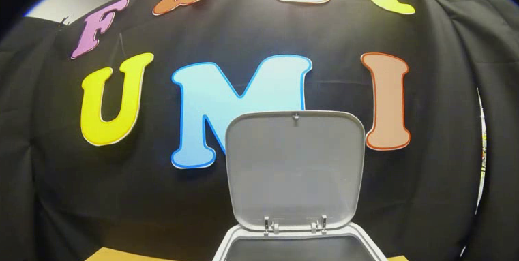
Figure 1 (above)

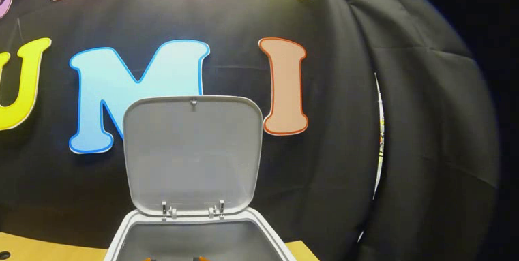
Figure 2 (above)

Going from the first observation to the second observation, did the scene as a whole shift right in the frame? No.
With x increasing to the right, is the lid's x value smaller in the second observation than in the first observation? Yes.
